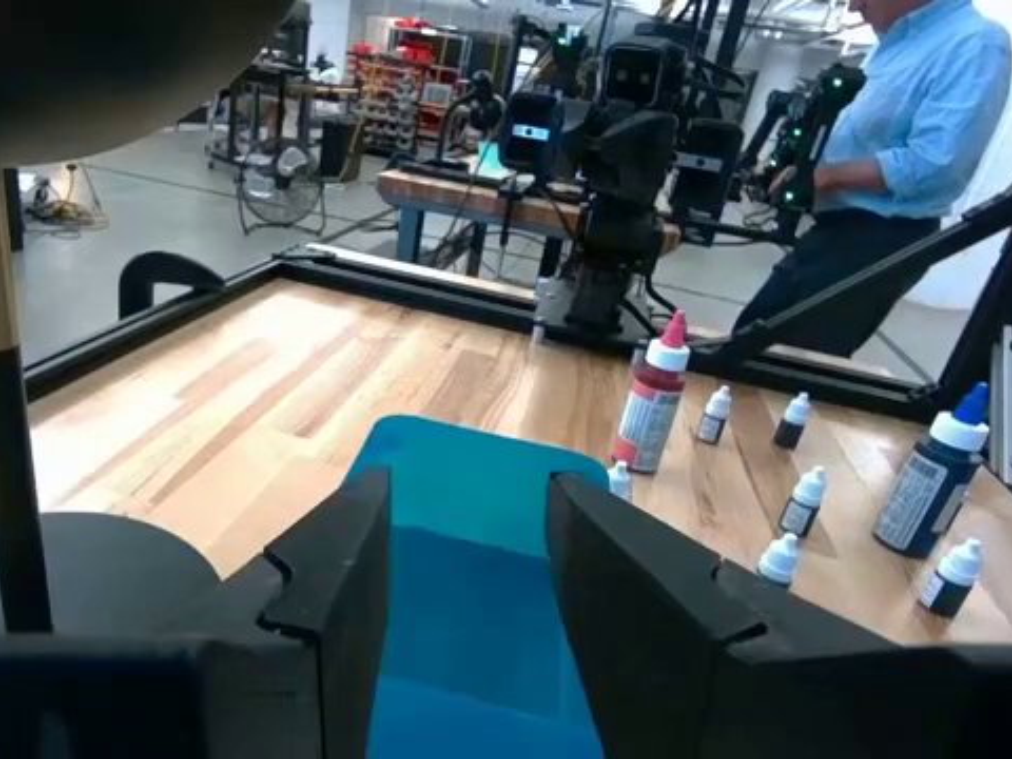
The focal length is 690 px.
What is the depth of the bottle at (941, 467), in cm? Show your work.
Physical span ≈ 12.1 cm
Edge pixels: (900, 550), (983, 384)
Span in pixels = √((983 - 900)² + (550 - 384)²) = 186 px
Depth = focal length × physical span / span in pixels = 690 × 12.1 / 186 = 44.9 cm
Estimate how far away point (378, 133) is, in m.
4.554
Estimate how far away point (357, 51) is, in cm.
433.0
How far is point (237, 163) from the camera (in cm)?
483.9
